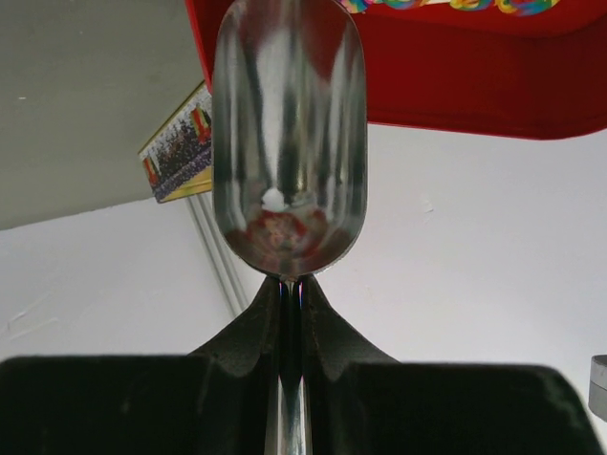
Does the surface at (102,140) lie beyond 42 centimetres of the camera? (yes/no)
No
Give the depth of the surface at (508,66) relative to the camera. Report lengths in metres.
0.201 metres
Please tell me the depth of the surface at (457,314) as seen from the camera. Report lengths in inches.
19.3 inches
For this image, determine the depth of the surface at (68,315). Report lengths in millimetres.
536 millimetres
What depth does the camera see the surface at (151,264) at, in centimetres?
64.7 centimetres
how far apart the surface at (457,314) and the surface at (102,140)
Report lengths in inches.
17.9 inches
